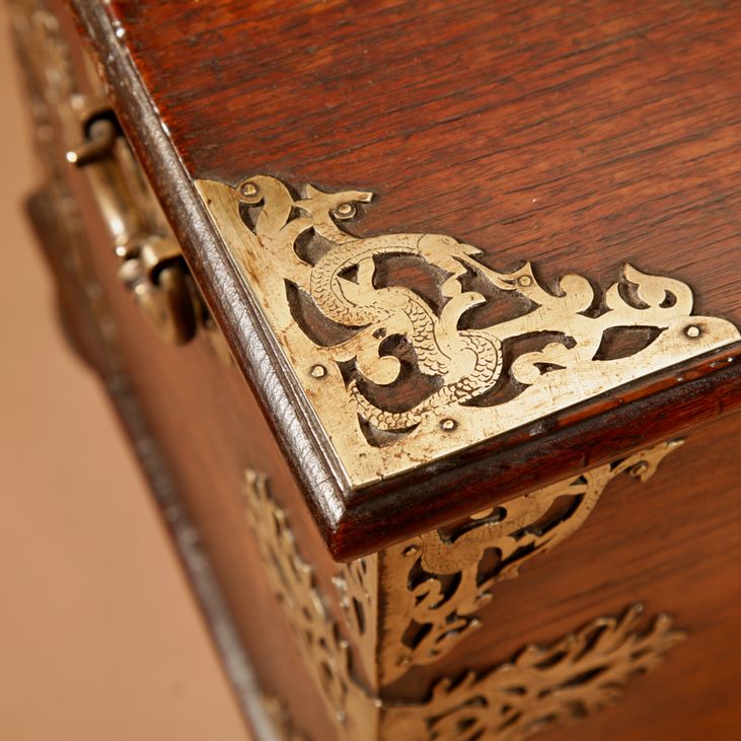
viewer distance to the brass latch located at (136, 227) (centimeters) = 37
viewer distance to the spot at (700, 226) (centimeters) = 32
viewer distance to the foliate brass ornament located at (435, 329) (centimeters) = 31
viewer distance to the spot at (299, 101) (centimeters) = 33
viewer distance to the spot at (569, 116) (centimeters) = 33
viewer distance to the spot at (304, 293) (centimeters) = 31
